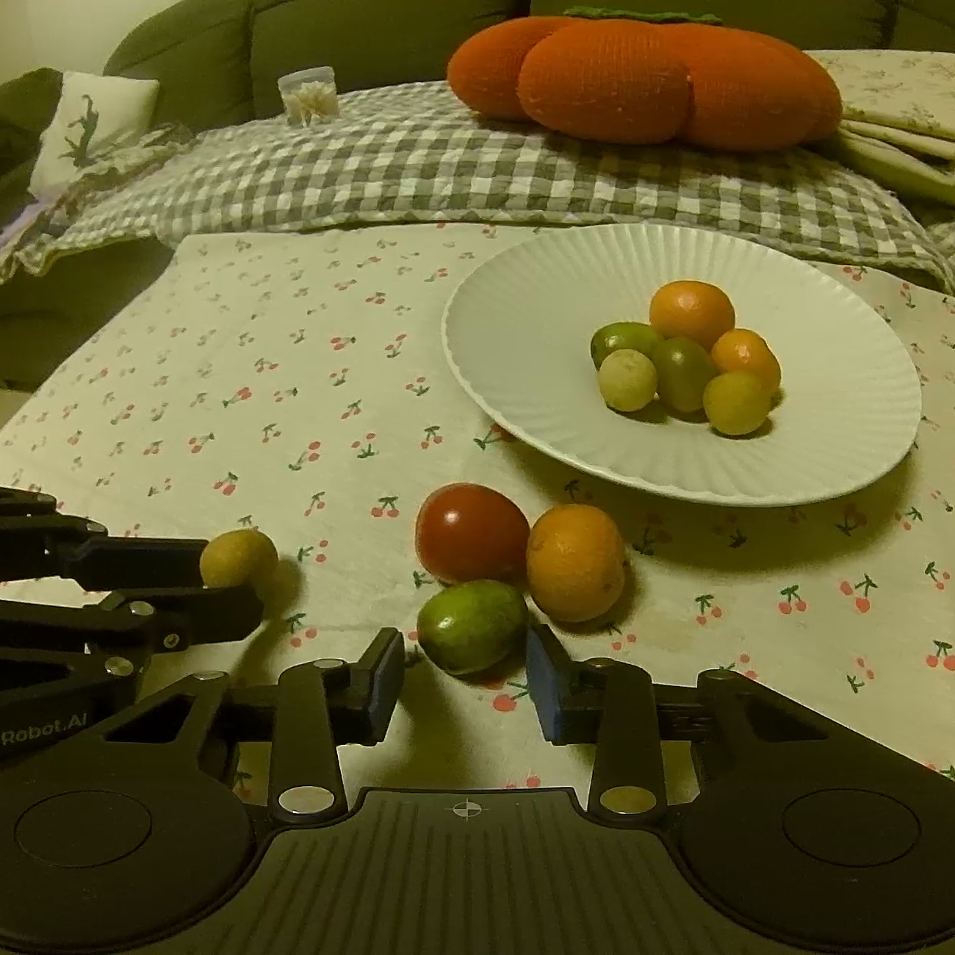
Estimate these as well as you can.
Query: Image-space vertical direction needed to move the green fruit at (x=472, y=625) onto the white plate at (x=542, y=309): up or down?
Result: up
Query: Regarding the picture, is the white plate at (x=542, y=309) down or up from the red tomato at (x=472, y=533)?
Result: up
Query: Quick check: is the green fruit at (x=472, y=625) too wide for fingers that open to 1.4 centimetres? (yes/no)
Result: yes
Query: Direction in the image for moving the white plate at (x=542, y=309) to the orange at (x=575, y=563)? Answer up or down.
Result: down
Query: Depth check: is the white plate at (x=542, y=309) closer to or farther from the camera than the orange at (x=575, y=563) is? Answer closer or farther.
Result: farther
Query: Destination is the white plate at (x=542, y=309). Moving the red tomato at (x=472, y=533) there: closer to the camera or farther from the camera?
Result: farther
